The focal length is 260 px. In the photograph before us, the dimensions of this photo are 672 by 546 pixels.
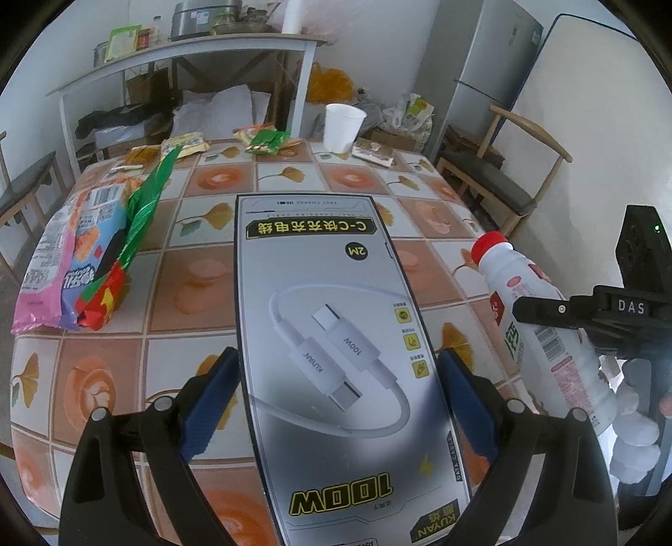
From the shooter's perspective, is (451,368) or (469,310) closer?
(451,368)

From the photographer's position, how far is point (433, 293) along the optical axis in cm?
24.3

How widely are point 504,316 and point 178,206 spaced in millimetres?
352

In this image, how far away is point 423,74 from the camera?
1.433 m

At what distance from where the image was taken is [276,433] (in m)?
0.075

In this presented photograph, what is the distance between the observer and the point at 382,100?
168.0cm

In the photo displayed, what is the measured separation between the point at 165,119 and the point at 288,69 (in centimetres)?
76.8

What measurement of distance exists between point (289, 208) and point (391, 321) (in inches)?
2.98

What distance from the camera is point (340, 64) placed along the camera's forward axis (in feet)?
4.625

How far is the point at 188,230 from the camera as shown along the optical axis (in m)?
0.236

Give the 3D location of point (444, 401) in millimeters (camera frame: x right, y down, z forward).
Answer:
(44, 48, 90)

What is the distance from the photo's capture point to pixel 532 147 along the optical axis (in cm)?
103.5

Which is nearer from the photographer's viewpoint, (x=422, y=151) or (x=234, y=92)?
(x=234, y=92)

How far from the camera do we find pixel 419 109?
1.421 metres

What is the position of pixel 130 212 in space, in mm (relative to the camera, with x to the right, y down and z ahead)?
(-210, -72, 195)

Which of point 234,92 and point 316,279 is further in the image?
point 234,92

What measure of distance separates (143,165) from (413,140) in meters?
1.413

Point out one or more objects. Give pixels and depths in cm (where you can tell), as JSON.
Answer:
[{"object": "white paper cup", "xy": [341, 126], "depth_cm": 38.5}, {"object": "bottle", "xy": [542, 331], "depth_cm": 13.0}, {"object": "small packet", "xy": [374, 154], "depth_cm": 42.0}, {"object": "grey cable box", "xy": [332, 335]}, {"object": "tiled table", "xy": [197, 294], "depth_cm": 19.1}, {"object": "wooden chair", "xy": [505, 176], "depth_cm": 87.5}]
